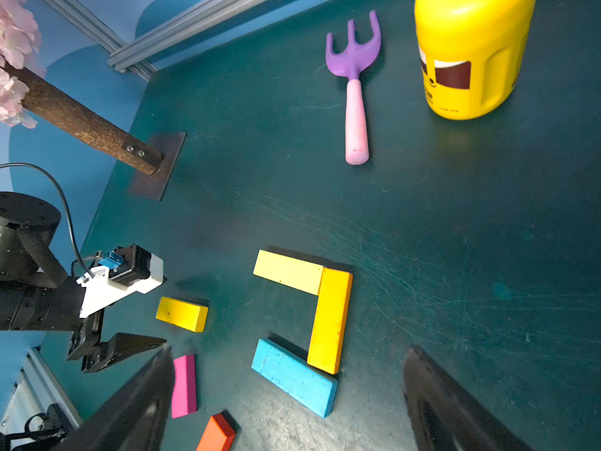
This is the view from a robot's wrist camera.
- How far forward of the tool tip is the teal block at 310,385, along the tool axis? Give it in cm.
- 9.5 cm.
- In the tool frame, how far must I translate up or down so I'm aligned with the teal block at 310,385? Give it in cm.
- Down by 15.0 cm.
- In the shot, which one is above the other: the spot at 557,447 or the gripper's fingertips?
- The gripper's fingertips.
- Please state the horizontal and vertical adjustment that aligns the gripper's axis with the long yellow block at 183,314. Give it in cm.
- Left by 14.1 cm / down by 18.2 cm.
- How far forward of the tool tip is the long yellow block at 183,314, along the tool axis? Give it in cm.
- 21.1 cm.
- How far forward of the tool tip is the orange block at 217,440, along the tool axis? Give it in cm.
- 9.1 cm.
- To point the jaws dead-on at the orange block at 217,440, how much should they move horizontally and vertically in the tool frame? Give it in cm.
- Left by 7.1 cm / down by 23.2 cm.
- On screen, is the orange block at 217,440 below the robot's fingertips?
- Yes.
